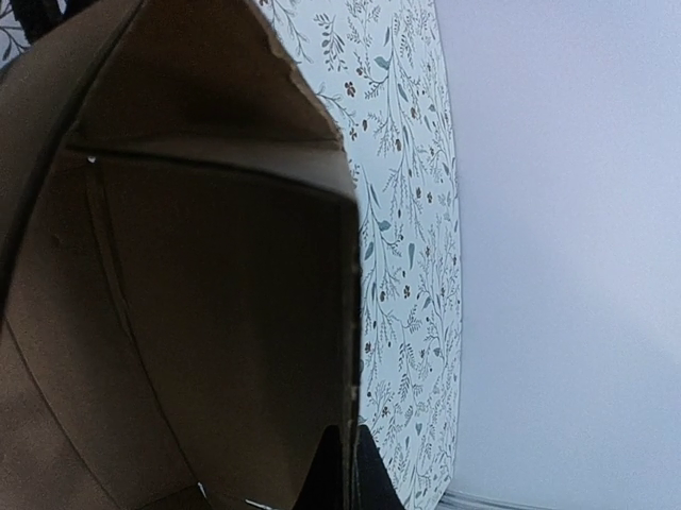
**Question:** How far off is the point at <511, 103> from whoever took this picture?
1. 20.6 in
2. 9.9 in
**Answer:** 1

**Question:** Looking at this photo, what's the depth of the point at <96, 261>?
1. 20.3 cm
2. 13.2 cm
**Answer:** 2

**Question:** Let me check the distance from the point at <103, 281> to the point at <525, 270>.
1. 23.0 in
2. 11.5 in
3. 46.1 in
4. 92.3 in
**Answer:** 1

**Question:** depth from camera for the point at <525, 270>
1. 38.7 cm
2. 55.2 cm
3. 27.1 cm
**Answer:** 2

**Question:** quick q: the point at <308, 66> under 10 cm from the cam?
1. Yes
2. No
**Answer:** 2

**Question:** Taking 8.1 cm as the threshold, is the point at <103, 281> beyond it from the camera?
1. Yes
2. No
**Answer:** 1

